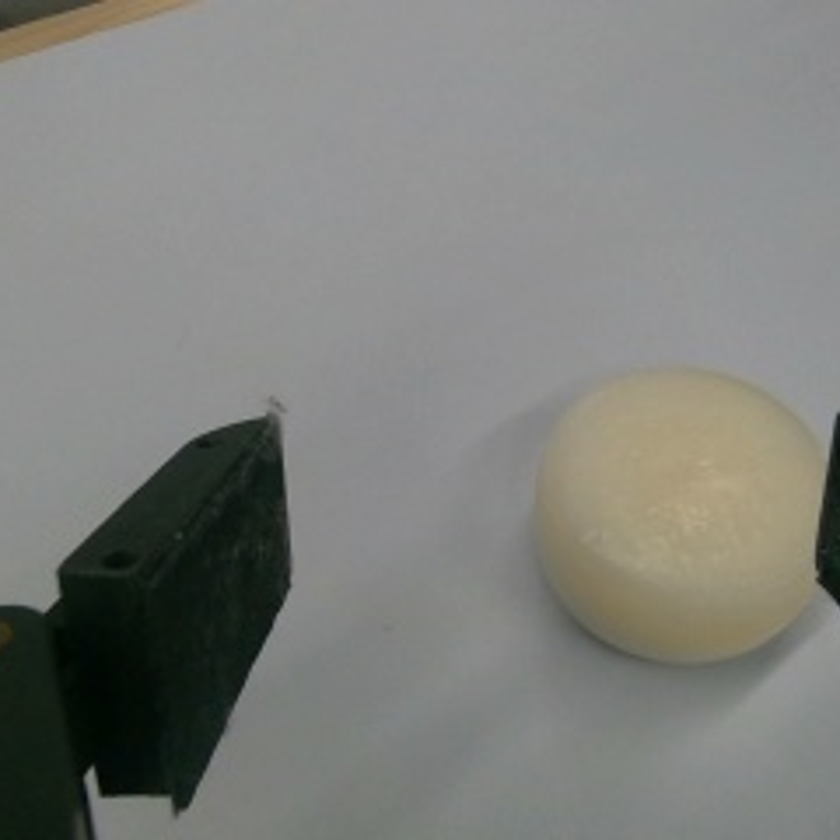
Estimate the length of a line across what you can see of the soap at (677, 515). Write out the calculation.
Actual size: about 6.6 cm
Endpoints: (667, 663), (688, 370)
Apparent size = sqrt((688 - 667)^2 + (663 - 370)^2) = 294 px
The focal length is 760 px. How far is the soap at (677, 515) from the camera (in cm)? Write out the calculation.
Depth = focal length * actual size / apparent size = 760 * 6.6 / 294 = 17.1 cm
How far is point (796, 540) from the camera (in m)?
0.16
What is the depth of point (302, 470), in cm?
20.3
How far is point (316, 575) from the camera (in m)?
0.18
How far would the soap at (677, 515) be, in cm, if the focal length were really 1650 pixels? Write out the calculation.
Depth = focal length * actual size / apparent size = 1650 * 6.6 / 294 = 37.0 cm
